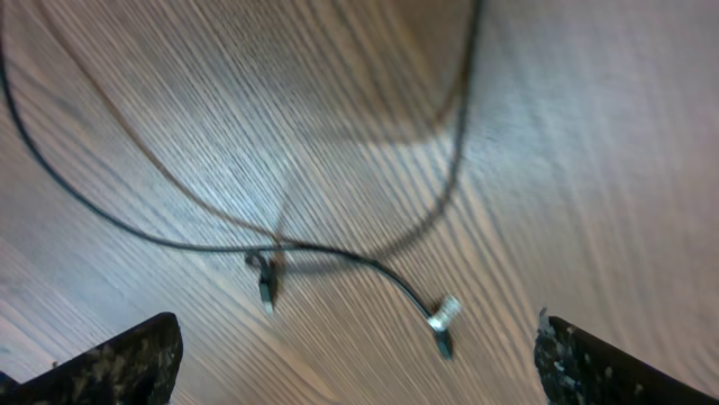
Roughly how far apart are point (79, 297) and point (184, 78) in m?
0.20

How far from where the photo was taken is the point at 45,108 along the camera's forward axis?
189 mm

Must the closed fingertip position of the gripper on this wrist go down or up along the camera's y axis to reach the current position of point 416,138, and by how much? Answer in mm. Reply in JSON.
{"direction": "up", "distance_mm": 65}

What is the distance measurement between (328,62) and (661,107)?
0.15 m

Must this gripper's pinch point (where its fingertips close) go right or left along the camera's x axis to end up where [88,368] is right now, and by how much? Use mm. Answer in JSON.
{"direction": "left", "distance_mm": 47}

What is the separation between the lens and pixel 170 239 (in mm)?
224

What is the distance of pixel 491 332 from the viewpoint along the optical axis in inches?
9.25

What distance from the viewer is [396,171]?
0.610 ft

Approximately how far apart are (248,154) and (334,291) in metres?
0.10

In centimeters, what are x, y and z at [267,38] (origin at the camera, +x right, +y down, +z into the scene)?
(-4.1, -7.3, 16.1)

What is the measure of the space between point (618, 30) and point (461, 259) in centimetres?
12.8

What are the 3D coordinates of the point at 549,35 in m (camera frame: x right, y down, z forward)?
(0.078, -0.069, 0.149)

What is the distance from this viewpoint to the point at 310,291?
0.765ft

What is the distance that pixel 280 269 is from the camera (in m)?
0.23

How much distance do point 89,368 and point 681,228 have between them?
0.25m

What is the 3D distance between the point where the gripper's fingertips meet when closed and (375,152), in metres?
0.11

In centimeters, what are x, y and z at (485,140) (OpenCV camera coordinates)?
(6.0, -3.0, 17.3)

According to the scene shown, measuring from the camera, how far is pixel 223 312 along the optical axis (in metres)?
0.25

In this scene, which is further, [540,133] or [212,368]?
[212,368]

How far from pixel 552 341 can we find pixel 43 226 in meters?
0.29

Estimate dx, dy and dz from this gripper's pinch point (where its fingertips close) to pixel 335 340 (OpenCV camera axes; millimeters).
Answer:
(-17, 62, 159)

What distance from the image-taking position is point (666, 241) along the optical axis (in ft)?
0.62

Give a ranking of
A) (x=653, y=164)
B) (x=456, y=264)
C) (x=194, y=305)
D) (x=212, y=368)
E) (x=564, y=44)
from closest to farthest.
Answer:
(x=564, y=44) → (x=653, y=164) → (x=456, y=264) → (x=194, y=305) → (x=212, y=368)

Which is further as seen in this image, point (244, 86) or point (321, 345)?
point (321, 345)

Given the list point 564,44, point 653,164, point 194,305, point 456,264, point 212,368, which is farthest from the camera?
point 212,368

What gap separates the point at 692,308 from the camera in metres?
0.21

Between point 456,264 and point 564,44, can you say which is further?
point 456,264
